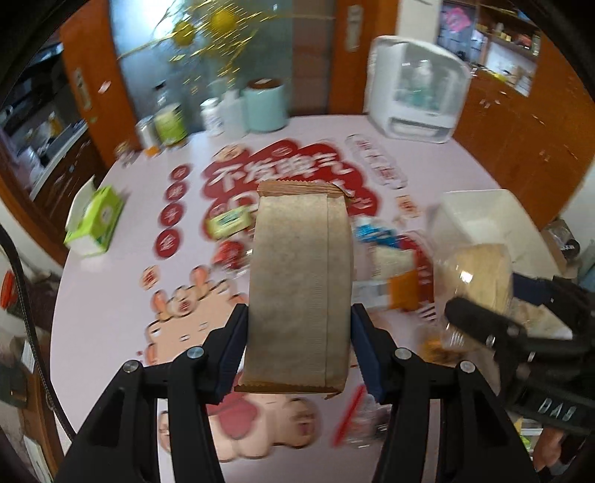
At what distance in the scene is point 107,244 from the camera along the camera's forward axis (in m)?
0.33

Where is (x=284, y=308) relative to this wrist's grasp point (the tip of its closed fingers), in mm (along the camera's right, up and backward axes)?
(-5, 7, 22)

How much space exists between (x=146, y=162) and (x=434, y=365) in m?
0.68

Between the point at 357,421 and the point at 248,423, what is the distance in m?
0.12

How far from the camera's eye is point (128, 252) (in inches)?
12.99

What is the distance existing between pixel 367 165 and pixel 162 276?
0.45m

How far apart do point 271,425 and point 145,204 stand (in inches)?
17.85

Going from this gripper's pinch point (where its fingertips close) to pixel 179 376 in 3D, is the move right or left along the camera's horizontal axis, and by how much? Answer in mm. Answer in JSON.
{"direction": "left", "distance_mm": 37}

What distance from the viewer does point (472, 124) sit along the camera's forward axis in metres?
1.33

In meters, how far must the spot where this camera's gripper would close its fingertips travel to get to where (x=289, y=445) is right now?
0.19

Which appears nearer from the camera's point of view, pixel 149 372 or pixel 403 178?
pixel 149 372

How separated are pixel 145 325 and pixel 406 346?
0.36 m

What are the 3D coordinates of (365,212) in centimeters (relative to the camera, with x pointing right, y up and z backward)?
(12.0, 6.8, -37.6)

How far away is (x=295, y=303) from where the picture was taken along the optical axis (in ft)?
0.36

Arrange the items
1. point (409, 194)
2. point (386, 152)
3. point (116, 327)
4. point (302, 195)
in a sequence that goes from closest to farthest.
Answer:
point (302, 195) → point (116, 327) → point (409, 194) → point (386, 152)

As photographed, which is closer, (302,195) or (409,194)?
(302,195)

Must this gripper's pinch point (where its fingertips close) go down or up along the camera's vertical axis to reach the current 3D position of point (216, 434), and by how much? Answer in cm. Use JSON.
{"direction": "down", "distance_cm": 17.8}

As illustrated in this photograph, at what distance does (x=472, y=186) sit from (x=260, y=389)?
2.054 feet

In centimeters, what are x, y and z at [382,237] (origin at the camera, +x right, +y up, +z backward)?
(12.6, 2.2, -31.8)

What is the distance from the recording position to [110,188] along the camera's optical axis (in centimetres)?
34.3

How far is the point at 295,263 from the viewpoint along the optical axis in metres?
0.12

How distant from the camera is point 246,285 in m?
0.30

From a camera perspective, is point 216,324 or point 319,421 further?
point 216,324

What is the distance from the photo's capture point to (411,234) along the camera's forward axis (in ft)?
1.15

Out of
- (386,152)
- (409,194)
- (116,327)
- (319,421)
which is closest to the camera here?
(319,421)

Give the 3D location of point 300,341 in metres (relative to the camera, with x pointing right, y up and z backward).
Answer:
(0.002, -0.042, -0.102)

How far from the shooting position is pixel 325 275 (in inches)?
4.46
